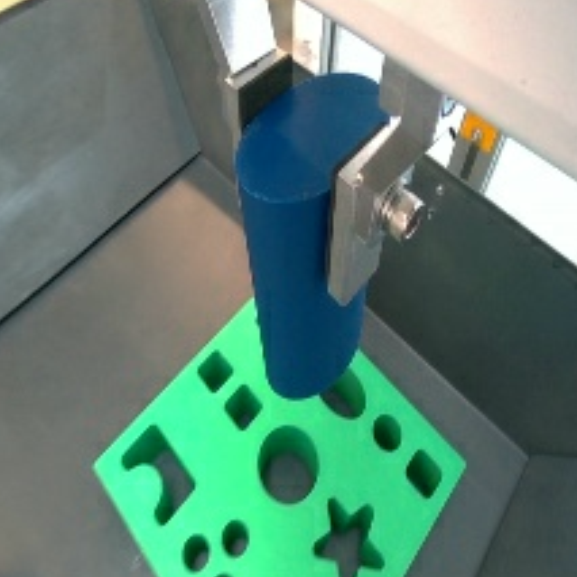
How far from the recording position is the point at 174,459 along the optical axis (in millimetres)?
400

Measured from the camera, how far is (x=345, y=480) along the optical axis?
0.355 metres

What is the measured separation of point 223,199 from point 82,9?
0.782 ft

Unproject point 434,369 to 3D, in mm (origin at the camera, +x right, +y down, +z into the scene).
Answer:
(160, 67, 461)

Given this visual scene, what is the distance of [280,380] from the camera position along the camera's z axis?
18.2cm

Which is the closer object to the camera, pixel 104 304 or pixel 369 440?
pixel 369 440

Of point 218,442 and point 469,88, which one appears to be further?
point 218,442

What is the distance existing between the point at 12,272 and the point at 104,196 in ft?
0.407

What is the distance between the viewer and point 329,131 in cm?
13.2

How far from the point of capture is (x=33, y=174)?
1.608 ft

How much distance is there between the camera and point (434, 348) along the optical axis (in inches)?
17.83

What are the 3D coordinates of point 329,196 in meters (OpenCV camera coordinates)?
(0.011, -0.019, 0.120)

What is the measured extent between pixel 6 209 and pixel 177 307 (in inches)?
8.20

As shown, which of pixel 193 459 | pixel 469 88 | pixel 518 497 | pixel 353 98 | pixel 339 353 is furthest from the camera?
pixel 518 497

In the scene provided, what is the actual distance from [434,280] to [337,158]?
33.1 cm

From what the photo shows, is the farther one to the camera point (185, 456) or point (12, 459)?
point (12, 459)

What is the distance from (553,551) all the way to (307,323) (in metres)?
0.319

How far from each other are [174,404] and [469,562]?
11.35 inches

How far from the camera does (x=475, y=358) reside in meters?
0.423

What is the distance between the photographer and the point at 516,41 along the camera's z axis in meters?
0.064

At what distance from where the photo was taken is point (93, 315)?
1.577ft

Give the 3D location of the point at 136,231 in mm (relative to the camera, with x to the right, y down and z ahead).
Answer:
(-193, -54, 539)

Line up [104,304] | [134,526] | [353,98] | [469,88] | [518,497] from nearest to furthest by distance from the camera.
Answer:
[469,88] → [353,98] → [134,526] → [518,497] → [104,304]
